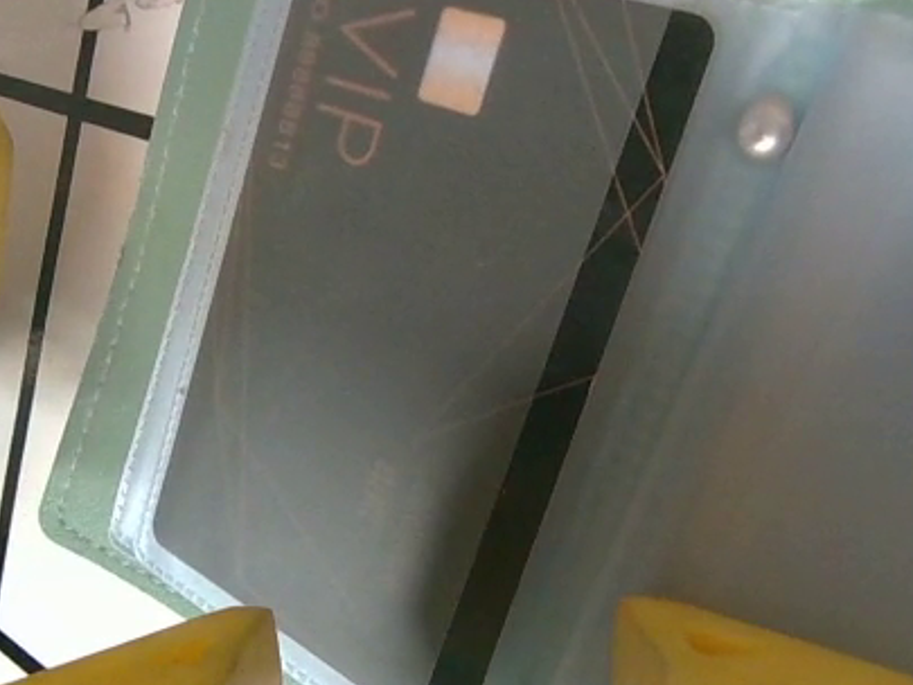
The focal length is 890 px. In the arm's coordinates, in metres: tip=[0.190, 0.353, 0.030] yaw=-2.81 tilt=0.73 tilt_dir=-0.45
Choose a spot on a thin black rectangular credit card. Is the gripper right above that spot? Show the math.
Thin black rectangular credit card: pixel (472, 127)
Going straight down, the gripper lands at: (497, 620)
Error right in the image ~ 0.000 m
Error up in the image ~ 0.056 m
Image right, in the arm's axes = (cos(yaw), sin(yaw)) = (cos(-2.81), sin(-2.81)) = (-0.946, -0.326)
Image up, in the arm's axes = (-sin(yaw), cos(yaw)) = (0.326, -0.946)
Move = error right * image right + error up * image up = 0.000 * (-0.946, -0.326) + 0.056 * (0.326, -0.946) = (0.018, -0.053) m
Target = tip + move = (0.190, 0.353) + (0.018, -0.053) = (0.208, 0.300) m
Length of the move = sqrt(0.018**2 + (-0.053)**2) = 0.056 m
Lined up (within 0.02 m)? 0.056 >= 0.02, so no
